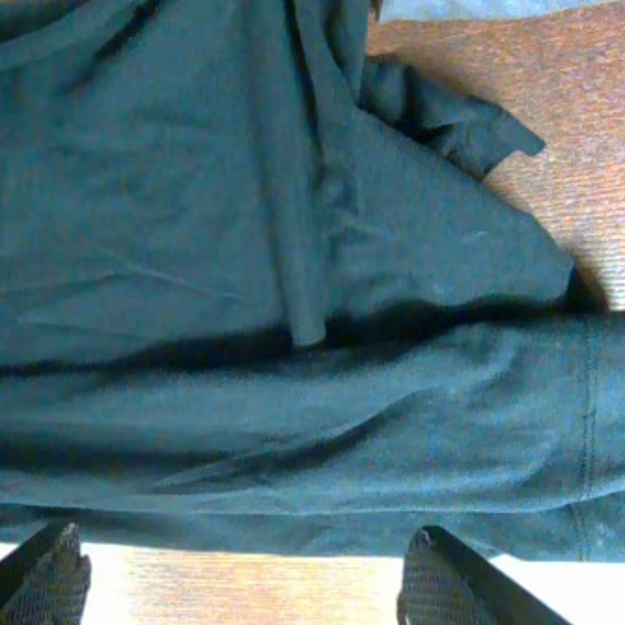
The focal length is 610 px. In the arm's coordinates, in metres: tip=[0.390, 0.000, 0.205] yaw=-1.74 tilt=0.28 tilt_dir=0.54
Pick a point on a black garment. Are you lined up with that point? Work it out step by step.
Black garment: pixel (96, 273)
Spot straight below the gripper: (323, 315)
Offset right in the image ~ -0.120 m
Offset up in the image ~ 0.017 m
Image right, in the arm's axes = (cos(yaw), sin(yaw)) = (cos(-1.74), sin(-1.74)) = (-0.168, -0.986)
Image up, in the arm's axes = (-sin(yaw), cos(yaw)) = (0.986, -0.168)
Move = offset right * image right + offset up * image up = -0.120 * (-0.168, -0.986) + 0.017 * (0.986, -0.168) = (0.037, 0.115) m
Target = tip + move = (0.390, 0.000) + (0.037, 0.115) = (0.427, 0.115) m
Distance to move = sqrt(0.037**2 + 0.115**2) = 0.121 m
Lined up (within 0.02 m)? 0.121 >= 0.02, so no
